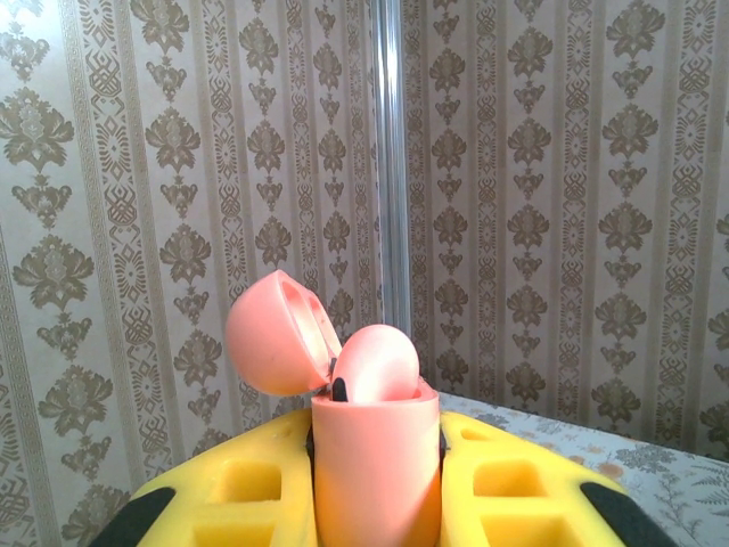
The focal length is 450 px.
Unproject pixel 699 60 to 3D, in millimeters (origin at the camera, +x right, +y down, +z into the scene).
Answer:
(426, -274, 565)

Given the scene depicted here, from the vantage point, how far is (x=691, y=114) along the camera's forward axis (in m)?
0.58

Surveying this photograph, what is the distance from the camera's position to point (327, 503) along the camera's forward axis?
67 mm

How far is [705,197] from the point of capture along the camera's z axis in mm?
581

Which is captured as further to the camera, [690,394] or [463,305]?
[463,305]

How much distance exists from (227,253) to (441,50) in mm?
512

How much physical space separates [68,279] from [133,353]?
4.29 inches

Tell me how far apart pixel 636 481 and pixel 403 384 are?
597 mm

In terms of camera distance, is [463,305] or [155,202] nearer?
[155,202]

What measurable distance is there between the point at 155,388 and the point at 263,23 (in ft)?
1.66

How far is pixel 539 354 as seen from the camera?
29.54 inches

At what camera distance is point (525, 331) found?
75.9 cm

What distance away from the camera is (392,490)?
0.211 feet

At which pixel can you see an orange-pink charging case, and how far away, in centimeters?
(376, 467), 6.4 centimeters

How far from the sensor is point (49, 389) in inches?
17.27

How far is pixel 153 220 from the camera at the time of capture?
512mm

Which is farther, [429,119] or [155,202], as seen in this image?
[429,119]

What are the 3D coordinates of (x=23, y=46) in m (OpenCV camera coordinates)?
(-0.317, -0.209, 0.404)
